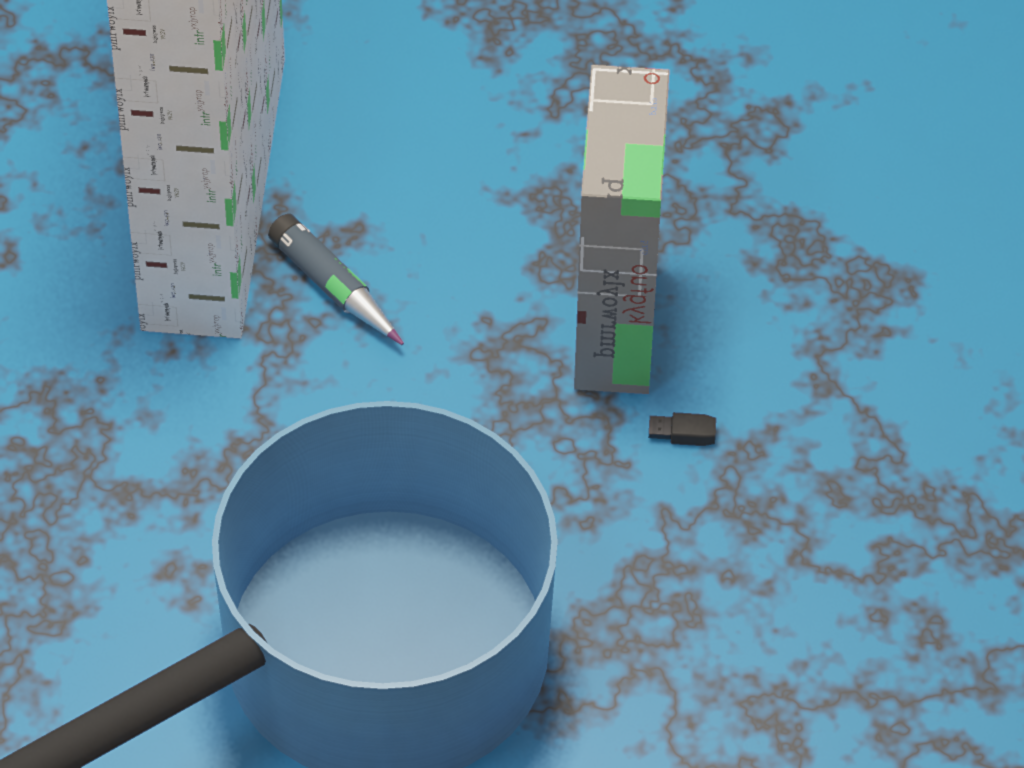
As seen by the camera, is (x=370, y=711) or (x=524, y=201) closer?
(x=370, y=711)

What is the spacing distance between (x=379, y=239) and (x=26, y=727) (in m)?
0.356

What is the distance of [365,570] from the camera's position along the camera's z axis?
2164mm

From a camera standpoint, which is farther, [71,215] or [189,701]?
[71,215]

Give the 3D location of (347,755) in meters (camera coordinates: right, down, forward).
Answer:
(-0.081, 0.184, 2.074)

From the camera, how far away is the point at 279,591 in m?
2.156

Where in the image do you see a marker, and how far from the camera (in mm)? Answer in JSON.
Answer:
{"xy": [329, 273], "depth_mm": 2260}

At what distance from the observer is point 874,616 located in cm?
215.6

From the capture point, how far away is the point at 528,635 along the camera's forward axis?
2050 millimetres

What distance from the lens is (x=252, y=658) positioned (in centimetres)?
203.0

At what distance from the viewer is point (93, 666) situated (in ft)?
6.998

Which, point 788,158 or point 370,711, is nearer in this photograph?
point 370,711

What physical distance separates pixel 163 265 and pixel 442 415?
19.3 cm

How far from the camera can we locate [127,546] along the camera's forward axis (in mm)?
2176

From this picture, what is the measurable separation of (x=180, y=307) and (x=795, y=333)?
13.01 inches

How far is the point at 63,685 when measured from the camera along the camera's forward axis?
6.975 ft

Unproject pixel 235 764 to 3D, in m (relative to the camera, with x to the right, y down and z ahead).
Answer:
(-0.138, 0.190, 2.100)

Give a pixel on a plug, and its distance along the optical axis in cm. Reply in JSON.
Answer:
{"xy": [684, 428], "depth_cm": 221.1}

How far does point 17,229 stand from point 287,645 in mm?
312
